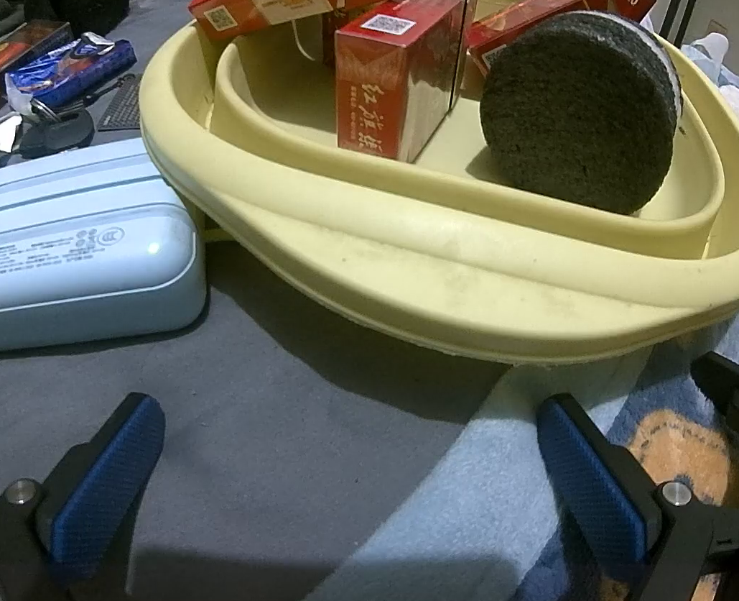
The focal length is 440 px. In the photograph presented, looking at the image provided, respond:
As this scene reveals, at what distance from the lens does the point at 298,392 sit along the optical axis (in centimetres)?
10.7

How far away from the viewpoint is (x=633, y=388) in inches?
4.33

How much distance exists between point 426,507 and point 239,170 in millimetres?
87

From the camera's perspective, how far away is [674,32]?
1.195 metres

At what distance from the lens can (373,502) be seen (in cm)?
9.4

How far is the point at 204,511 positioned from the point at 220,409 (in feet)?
0.086

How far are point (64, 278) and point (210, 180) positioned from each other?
0.147 ft

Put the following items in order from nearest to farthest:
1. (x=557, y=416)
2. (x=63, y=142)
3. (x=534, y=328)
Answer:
(x=534, y=328) → (x=557, y=416) → (x=63, y=142)

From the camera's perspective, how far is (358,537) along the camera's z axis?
89mm

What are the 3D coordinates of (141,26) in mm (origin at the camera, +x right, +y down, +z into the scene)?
(-146, -174, 213)

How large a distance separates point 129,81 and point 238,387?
0.170 metres

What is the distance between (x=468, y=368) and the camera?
11.5cm

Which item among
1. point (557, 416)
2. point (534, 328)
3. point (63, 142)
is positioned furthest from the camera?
point (63, 142)

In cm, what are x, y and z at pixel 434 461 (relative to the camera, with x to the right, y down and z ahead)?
(1.6, 3.9, 10.0)

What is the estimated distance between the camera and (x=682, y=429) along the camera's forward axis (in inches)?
4.05

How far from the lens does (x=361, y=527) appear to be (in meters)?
0.091

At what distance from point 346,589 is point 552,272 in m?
0.080

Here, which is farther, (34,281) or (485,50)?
(485,50)

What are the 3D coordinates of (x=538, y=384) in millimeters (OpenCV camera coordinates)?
(46, 23, 112)

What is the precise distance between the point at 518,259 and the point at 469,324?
16mm

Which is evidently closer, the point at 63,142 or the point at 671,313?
the point at 671,313

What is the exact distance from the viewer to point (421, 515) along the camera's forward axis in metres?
0.093

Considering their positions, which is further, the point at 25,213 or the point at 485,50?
the point at 485,50
